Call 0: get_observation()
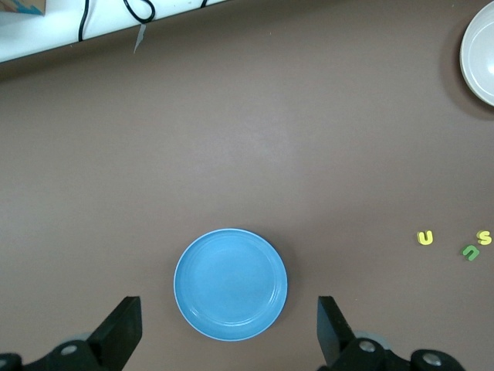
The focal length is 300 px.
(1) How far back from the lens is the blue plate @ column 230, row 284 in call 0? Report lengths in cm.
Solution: 53.7
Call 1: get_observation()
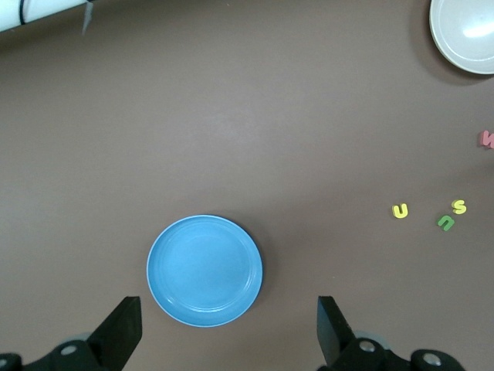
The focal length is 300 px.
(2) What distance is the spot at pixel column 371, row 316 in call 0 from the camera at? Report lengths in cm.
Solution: 54.1
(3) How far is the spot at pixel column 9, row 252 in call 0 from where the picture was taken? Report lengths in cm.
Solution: 54.7
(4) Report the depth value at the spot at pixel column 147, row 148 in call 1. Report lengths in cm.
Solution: 51.6
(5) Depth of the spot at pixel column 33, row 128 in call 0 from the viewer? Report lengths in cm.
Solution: 54.3
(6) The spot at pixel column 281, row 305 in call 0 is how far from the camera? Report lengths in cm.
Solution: 51.8
